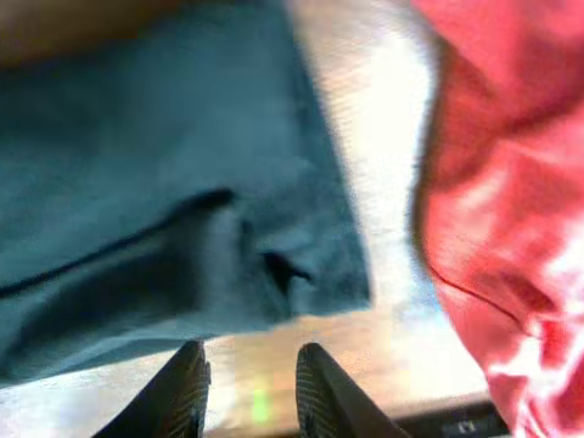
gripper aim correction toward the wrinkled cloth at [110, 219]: left 2.2 inches and up 0.2 inches
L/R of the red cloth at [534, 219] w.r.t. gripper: right
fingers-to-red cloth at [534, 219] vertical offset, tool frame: up 0.8 inches
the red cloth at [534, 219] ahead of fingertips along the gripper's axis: 1.6 inches
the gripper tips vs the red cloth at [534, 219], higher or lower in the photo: lower
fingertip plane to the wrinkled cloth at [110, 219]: 2.8 inches
